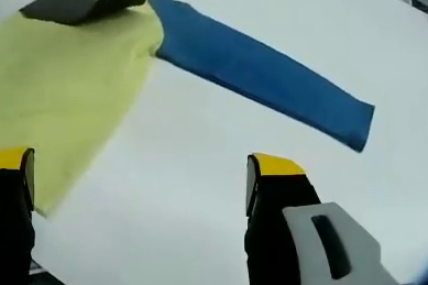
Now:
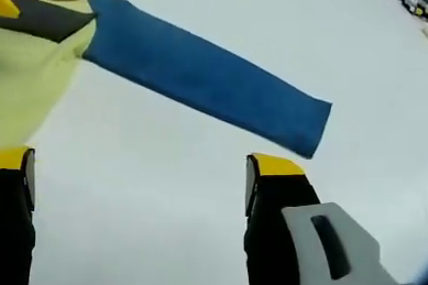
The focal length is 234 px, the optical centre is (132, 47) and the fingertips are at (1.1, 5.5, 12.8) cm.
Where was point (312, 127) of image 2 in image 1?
[360, 126]
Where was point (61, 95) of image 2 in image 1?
[138, 92]
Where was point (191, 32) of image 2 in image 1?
[252, 37]
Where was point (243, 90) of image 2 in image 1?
[304, 92]
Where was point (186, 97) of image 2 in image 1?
[259, 96]
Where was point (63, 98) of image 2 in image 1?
[140, 96]
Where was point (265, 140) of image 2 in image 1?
[327, 136]
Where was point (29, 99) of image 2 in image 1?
[100, 95]
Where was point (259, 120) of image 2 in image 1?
[321, 119]
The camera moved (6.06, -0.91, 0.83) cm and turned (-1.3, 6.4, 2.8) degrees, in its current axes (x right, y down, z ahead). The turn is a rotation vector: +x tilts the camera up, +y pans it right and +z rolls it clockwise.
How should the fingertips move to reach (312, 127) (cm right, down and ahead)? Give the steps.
In image 1: (360, 126)
Lens distortion: too large to triangulate
Depth ≈ 18.1 cm
Right of the camera ≈ 18.9 cm
Down from the camera ≈ 8.4 cm
Offset = (right, down, depth) - fingertips = (18.9, 8.4, 18.1) - (1.1, 5.5, 12.8) = (17.8, 2.9, 5.3) cm
Would the fingertips close on that exact spot? no
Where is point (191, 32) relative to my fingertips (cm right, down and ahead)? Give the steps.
In image 1: (252, 37)
Lens distortion: too large to triangulate
Depth ≈ 34.1 cm
Right of the camera ≈ 8.9 cm
Down from the camera ≈ -2.3 cm
Offset = (right, down, depth) - fingertips = (8.9, -2.3, 34.1) - (1.1, 5.5, 12.8) = (7.8, -7.8, 21.3) cm
Would the fingertips close on that exact spot? no
